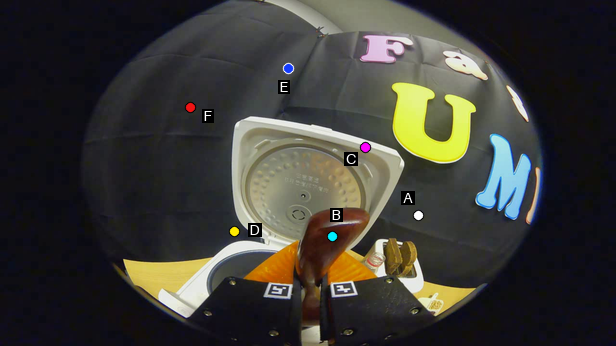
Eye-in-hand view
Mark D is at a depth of sixty-nine centimetres.
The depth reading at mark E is sixty-six centimetres.
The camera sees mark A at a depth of forty-one centimetres.
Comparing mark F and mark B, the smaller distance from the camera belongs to mark B.
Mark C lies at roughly sixteen centimetres from the camera.
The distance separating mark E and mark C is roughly eighty-four centimetres.
